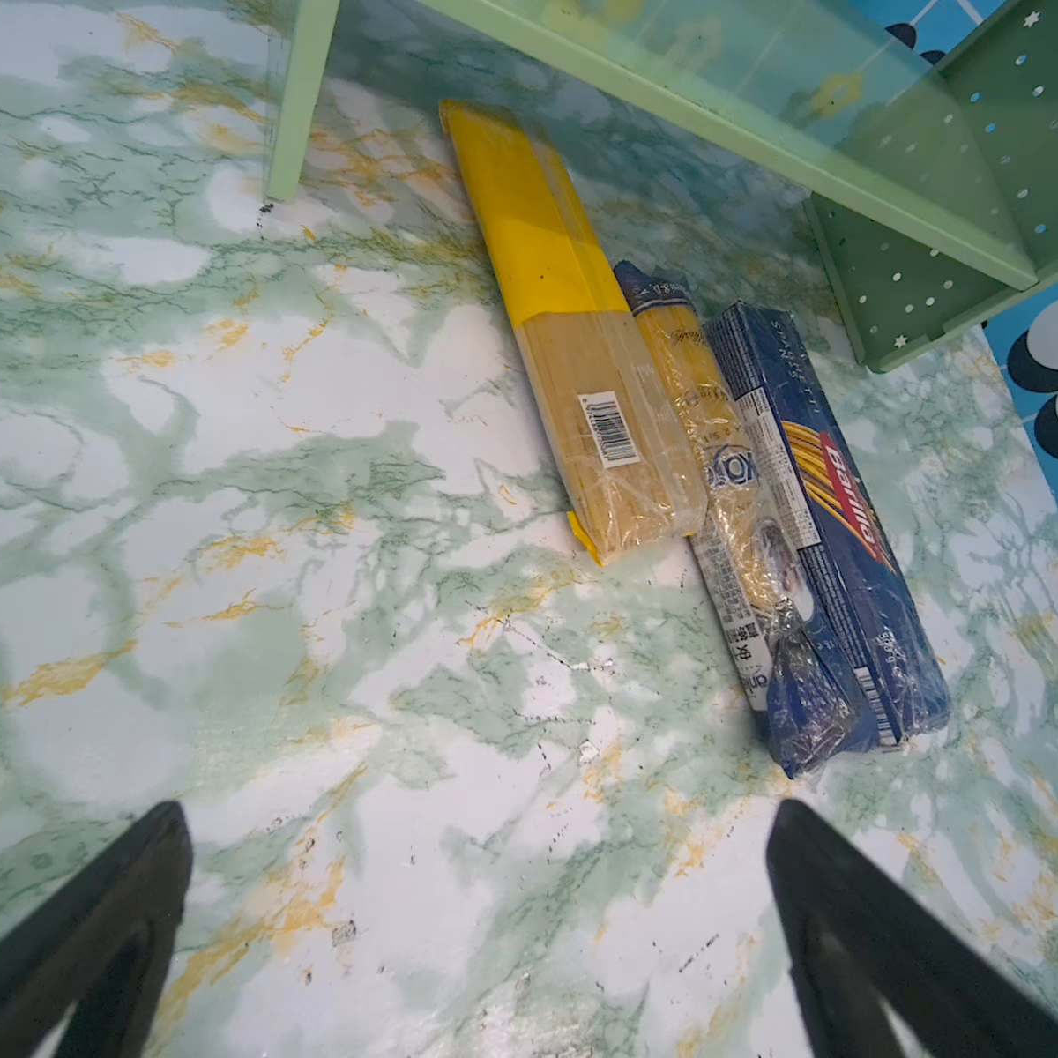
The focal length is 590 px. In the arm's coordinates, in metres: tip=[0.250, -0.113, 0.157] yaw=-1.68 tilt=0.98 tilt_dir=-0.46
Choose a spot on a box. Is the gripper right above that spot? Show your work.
Box: at (821, 512)
Spot straight below the gripper: (285, 805)
Offset right in the image ≈ 0.291 m
Offset up in the image ≈ 0.143 m
Image right, in the arm's axes = (cos(yaw), sin(yaw)) = (cos(-1.68), sin(-1.68)) = (-0.109, -0.994)
Image up, in the arm's axes = (-sin(yaw), cos(yaw)) = (0.994, -0.109)
Move = offset right × image right + offset up × image up = 0.291 × (-0.109, -0.994) + 0.143 × (0.994, -0.109) = (0.110, -0.305) m
Target = tip + move = (0.250, -0.113) + (0.110, -0.305) = (0.360, -0.418) m
Length of the move = √(0.110² + (-0.305)²) = 0.324 m
Lined up (within 0.02 m)? 0.324 ≥ 0.02, so no
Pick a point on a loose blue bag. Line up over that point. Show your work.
Loose blue bag: at (691, 393)
Spot straight below the gripper: (285, 805)
Offset right in the image ≈ 0.198 m
Offset up in the image ≈ 0.196 m
Image right, in the arm's axes = (cos(yaw), sin(yaw)) = (cos(-1.68), sin(-1.68)) = (-0.109, -0.994)
Image up, in the arm's axes = (-sin(yaw), cos(yaw)) = (0.994, -0.109)
Move = offset right × image right + offset up × image up = 0.198 × (-0.109, -0.994) + 0.196 × (0.994, -0.109) = (0.173, -0.218) m
Target = tip + move = (0.250, -0.113) + (0.173, -0.218) = (0.423, -0.331) m
Length of the move = √(0.173² + (-0.218)²) = 0.278 m
Lined up before moving (within 0.02 m)? 0.278 ≥ 0.02, so no
